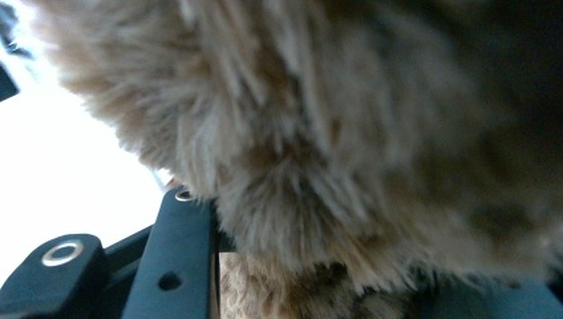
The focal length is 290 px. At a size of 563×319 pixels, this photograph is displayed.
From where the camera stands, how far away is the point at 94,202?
0.243m

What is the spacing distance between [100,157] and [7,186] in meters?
0.085

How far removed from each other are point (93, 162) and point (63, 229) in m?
0.072

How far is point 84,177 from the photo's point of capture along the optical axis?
265 mm

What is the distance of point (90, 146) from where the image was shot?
29.3 cm

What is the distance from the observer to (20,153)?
0.300 m

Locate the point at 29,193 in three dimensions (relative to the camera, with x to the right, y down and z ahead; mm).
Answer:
(-229, 30, 259)

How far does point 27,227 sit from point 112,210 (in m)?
0.071

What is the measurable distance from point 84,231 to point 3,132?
0.709 feet

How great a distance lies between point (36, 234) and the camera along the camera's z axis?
22.8 cm

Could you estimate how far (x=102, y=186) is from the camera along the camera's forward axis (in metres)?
0.254

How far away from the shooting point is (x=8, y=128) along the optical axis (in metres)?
0.335

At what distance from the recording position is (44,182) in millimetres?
267

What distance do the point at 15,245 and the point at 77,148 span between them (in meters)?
0.106

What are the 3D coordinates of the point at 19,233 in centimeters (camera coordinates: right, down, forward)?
(-21.2, 5.9, 23.1)

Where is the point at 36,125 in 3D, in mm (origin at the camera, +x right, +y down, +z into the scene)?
(-285, -40, 332)

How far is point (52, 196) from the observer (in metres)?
0.254
